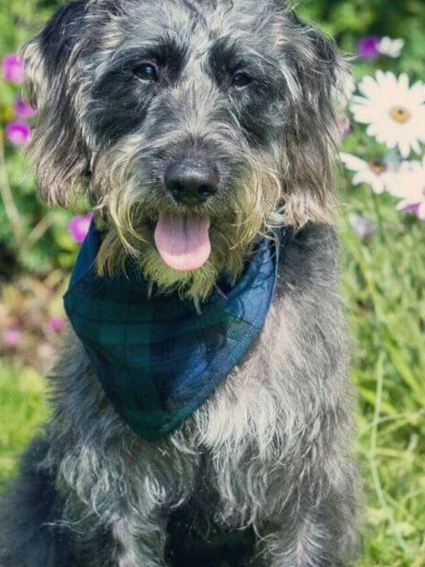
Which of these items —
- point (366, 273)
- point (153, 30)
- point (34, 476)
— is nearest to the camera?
point (153, 30)

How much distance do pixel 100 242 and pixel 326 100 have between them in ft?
2.29

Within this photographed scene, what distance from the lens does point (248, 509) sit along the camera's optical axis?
3.26m

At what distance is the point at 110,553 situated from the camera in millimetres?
3263

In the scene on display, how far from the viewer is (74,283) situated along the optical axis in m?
3.27

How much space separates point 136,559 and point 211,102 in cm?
125

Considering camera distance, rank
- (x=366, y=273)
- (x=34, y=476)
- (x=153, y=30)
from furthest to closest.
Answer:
(x=366, y=273) > (x=34, y=476) > (x=153, y=30)

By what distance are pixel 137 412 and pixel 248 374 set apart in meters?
0.31

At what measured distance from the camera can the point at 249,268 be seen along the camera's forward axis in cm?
312

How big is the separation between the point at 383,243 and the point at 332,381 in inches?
61.5

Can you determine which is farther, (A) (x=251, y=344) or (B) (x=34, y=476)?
(B) (x=34, y=476)

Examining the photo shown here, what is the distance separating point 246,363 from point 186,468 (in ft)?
1.07

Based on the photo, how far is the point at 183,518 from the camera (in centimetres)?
333

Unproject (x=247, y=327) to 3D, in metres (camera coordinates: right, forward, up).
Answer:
(0.09, 3.09, -0.11)

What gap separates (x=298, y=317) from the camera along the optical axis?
10.4 feet

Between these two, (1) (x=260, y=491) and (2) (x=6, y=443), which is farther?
(2) (x=6, y=443)

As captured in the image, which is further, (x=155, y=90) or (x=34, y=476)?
(x=34, y=476)

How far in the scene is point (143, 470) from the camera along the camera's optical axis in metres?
3.24

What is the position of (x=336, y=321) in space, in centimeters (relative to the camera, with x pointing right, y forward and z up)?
(33, 325, -10)

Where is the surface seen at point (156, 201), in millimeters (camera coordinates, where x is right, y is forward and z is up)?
(-132, 2863, 194)

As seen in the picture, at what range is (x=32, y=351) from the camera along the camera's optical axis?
6.05m

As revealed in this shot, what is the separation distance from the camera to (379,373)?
14.0 feet

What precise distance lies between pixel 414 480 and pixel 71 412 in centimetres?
165
